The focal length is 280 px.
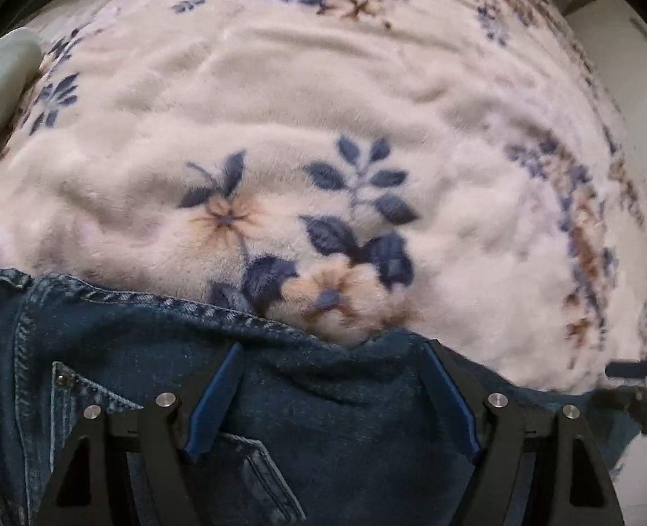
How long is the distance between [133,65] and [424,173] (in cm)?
20.9

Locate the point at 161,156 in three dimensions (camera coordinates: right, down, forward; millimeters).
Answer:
(-83, -55, 118)

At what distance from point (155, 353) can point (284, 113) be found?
13.5cm

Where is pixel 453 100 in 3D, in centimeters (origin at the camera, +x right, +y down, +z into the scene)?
(9.4, -11.9, 16.4)

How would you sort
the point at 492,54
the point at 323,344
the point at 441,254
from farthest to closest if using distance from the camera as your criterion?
the point at 492,54 > the point at 441,254 > the point at 323,344

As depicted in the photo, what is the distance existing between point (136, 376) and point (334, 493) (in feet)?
0.34

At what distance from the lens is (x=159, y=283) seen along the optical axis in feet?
0.37

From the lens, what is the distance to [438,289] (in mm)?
139

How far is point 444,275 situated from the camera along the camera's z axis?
0.461 feet

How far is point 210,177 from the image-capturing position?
4.85 inches

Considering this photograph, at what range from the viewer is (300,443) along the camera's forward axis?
0.333 ft

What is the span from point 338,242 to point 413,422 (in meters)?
0.09

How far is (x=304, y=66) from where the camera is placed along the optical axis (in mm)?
145

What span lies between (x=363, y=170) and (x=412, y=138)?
0.04 metres

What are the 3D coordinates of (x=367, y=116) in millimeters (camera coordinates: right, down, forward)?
(25, -86, 147)

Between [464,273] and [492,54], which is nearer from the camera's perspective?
[464,273]

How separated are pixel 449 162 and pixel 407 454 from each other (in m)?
0.17

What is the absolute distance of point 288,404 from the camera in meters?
0.11

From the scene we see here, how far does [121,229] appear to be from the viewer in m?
0.11

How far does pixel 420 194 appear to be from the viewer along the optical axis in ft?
0.48

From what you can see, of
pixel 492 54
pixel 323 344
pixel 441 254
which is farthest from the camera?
pixel 492 54

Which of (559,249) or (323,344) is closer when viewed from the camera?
(323,344)

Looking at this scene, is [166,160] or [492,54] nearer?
[166,160]
